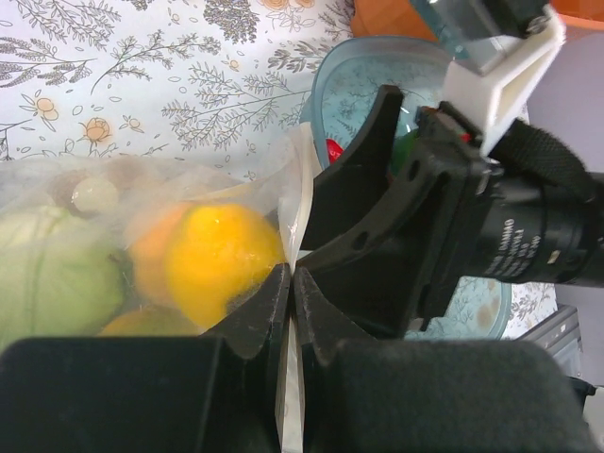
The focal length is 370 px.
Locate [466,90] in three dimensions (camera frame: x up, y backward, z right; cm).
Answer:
(5.5, -14.4, 6.7)

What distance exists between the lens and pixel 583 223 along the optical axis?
0.501 ft

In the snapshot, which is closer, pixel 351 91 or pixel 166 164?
pixel 166 164

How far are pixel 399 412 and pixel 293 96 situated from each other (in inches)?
15.72

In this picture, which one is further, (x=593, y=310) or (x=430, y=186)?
(x=593, y=310)

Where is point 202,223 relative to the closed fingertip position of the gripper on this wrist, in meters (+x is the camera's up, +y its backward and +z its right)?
(0.021, -0.026, -0.042)

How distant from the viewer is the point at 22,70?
10.76 inches

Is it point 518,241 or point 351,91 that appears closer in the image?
point 518,241

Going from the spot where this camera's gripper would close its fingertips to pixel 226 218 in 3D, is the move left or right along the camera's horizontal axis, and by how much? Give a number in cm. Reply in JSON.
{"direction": "left", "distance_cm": 3.2}

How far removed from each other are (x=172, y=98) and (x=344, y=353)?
0.34 m

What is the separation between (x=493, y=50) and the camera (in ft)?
0.41

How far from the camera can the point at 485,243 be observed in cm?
15.3

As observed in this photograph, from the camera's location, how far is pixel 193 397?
0.04m

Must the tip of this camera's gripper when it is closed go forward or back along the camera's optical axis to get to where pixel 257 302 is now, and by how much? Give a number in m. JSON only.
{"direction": "back", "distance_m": 0.048}

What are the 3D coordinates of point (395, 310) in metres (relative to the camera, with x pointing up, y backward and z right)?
(-0.032, -0.148, 0.041)

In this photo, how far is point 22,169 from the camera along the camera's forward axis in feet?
0.87

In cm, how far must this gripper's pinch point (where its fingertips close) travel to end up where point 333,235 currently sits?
8.3

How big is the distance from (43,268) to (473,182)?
0.734 feet

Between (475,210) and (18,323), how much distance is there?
233mm

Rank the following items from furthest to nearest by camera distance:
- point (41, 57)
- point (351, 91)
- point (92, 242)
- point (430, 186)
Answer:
point (351, 91) > point (41, 57) > point (92, 242) > point (430, 186)

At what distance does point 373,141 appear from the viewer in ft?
0.64

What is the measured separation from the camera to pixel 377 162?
7.92 inches

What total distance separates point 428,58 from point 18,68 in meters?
0.38

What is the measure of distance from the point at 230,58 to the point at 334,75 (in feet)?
0.42

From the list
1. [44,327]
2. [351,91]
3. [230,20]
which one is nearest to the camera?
[44,327]

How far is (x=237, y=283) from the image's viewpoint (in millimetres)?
169

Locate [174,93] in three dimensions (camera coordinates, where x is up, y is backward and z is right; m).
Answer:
(0.123, -0.332, -0.109)
